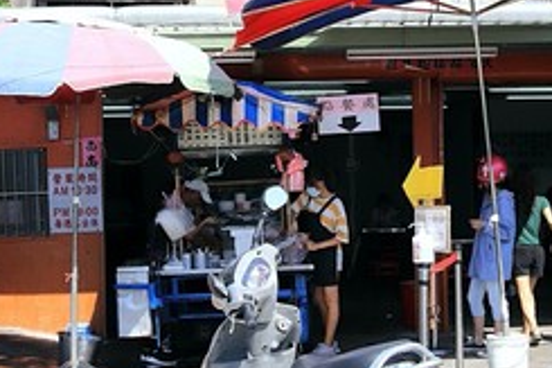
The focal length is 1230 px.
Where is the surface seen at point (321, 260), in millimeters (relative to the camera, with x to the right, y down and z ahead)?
(388, 659, 10633)

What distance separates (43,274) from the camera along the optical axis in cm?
1234

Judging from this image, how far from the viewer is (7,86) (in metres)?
8.51

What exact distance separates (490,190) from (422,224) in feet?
2.40

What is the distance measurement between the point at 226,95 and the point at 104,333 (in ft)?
10.4

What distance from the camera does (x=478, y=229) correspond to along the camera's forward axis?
10.5m

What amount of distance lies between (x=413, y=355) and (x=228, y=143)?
685cm

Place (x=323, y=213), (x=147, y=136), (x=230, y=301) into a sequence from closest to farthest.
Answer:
(x=230, y=301), (x=323, y=213), (x=147, y=136)

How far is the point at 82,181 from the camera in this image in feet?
40.0

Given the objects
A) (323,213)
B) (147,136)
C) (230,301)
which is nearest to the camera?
(230,301)

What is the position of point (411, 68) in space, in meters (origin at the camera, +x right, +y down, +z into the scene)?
(1.31, -1.12, 11.92)

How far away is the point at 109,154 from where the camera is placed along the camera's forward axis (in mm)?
14469

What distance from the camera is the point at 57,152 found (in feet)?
40.2

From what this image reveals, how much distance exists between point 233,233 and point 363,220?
7.30 m

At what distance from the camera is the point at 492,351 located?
366 inches

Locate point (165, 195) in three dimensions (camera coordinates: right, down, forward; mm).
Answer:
(-1085, 109, 12082)

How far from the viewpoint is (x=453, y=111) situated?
18.4 metres

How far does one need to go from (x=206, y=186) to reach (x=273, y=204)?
3.95m

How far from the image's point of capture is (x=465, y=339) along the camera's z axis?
1143 cm

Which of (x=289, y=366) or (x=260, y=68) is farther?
(x=260, y=68)

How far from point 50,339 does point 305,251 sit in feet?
9.66

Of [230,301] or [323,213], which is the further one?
[323,213]
